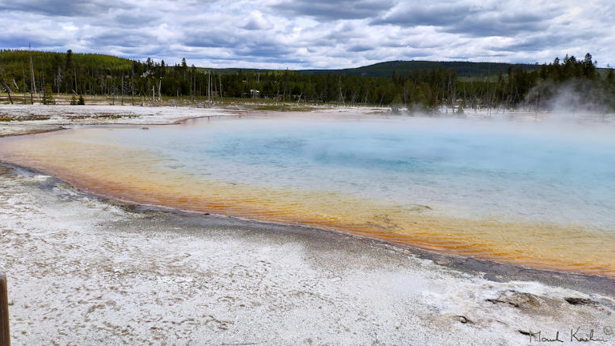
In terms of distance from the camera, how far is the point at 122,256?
5.46m

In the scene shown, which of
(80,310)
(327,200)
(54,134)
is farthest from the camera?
(54,134)

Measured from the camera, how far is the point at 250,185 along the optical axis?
11614 mm

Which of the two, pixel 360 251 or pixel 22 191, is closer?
pixel 360 251

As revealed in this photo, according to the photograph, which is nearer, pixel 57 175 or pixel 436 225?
pixel 436 225

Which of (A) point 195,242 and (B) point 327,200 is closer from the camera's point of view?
(A) point 195,242

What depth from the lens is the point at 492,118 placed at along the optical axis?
2079 inches

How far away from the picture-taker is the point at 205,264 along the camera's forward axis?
5.38 metres

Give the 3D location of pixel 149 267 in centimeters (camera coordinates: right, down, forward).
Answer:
(-178, 107, 515)

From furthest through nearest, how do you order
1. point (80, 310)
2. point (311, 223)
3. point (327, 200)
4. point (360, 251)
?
1. point (327, 200)
2. point (311, 223)
3. point (360, 251)
4. point (80, 310)

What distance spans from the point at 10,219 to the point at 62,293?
10.4 ft

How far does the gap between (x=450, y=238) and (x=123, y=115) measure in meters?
31.5

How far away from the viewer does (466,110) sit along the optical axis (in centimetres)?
6622

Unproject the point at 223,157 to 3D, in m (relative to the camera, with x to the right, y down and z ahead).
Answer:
(-3.13, -0.58, 16.92)

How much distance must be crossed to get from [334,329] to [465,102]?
3207 inches

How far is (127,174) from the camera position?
1235 cm

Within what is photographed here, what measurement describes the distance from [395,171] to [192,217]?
879 cm

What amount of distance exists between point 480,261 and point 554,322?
1.92 m

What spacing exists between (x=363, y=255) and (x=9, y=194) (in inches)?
265

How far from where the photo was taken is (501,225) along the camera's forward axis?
864 cm

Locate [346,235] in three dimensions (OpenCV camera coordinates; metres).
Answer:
(0.59, 0.96, 7.03)

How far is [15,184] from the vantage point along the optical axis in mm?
9386

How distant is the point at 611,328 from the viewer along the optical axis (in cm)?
425
